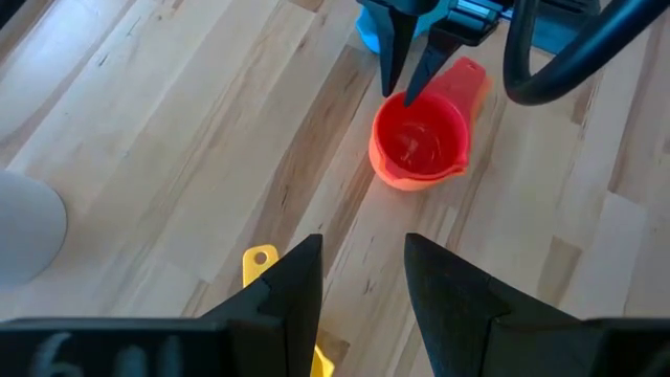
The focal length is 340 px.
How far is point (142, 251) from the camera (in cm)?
30.3
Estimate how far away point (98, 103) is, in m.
0.333
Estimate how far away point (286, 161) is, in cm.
33.1
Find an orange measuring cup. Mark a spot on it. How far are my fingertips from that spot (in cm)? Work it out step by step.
Where the fingertips would meet: pixel (368, 250), depth: about 11.0 cm
Orange measuring cup: pixel (420, 139), depth: about 33.0 cm
Ahead = object depth - fingertip depth = 33.0 - 11.0 = 22.0 cm
Right of the fingertips: about 7.1 cm
Down from the fingertips: about -6.9 cm
Distance = sqrt(ahead^2 + right^2 + down^2) = sqrt(22.0^2 + 7.1^2 + (-6.9)^2) = 24.1 cm
